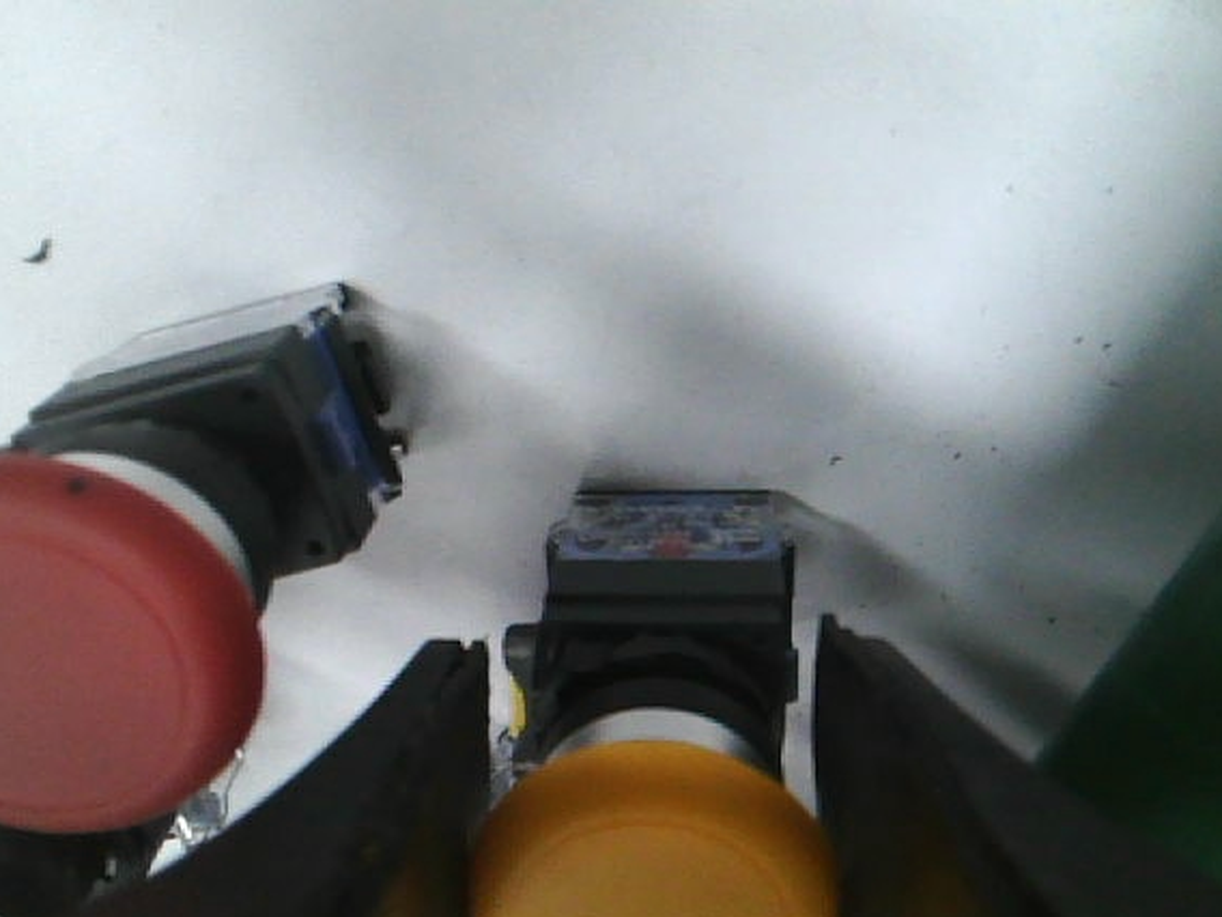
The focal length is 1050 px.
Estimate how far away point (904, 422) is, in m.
0.170
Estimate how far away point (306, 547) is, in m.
0.134
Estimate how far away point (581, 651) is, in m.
0.130
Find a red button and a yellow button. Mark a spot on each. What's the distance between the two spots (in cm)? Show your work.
Red button: pixel (110, 636), depth ≈ 9.3 cm
Yellow button: pixel (650, 877), depth ≈ 10.3 cm
Difference in the image plane ≈ 5.3 cm
Depth difference = 10.3 − 9.3 = 1.0 cm
Distance = √(difference in the image plane² + depth difference²) = √(5.3² + 1.0²) = 5.4 cm
